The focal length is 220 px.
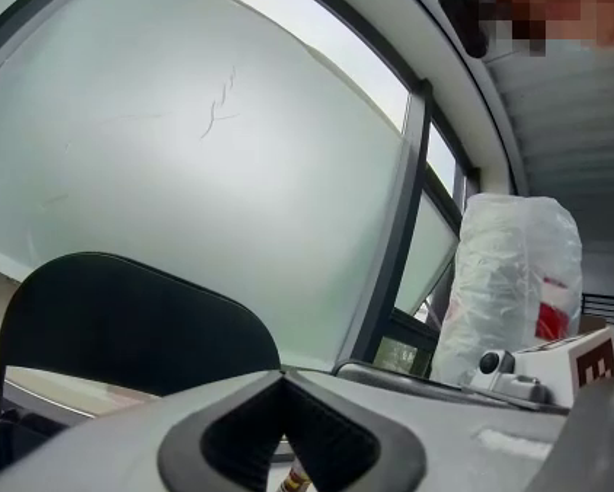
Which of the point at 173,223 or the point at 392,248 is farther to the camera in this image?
the point at 392,248

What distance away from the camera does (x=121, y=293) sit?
22.7cm

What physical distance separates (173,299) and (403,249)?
869mm

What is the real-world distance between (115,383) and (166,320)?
0.120 m

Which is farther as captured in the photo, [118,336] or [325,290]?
[325,290]

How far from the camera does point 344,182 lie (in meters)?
0.831

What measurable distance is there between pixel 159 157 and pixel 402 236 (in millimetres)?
906

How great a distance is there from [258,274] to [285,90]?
2.121ft

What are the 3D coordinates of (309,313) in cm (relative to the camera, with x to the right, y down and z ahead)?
(1.0, 23.4, 73.8)

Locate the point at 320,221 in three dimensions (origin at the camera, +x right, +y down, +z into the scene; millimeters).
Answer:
(49, -84, 766)

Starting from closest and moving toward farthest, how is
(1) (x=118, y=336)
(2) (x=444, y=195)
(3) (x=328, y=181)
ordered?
(1) (x=118, y=336) < (3) (x=328, y=181) < (2) (x=444, y=195)

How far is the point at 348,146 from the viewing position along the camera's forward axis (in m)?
0.850

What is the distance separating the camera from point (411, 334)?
1.089 metres

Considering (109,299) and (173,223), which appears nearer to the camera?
(109,299)

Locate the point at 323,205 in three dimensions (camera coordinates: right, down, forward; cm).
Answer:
(6.0, -14.2, 77.5)

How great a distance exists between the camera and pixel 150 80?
0.458 meters

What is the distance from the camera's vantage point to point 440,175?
1413mm

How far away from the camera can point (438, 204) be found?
1233 millimetres

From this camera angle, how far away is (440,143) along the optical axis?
1.437 m

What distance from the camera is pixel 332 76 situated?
824 millimetres

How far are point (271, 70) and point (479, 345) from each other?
0.950 metres

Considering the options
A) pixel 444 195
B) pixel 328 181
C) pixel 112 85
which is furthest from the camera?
pixel 444 195

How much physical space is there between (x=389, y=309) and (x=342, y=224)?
0.389 m
